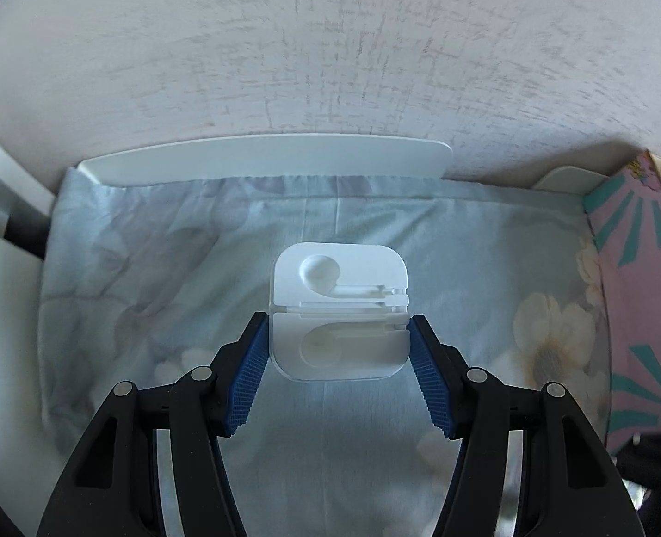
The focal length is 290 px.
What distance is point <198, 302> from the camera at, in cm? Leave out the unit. 18.6
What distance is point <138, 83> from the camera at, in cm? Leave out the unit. 12.8
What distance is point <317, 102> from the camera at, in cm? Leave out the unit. 18.7
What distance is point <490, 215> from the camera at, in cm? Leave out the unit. 22.5
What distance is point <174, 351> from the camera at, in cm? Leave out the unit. 17.5
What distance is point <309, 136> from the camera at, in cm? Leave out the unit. 20.7
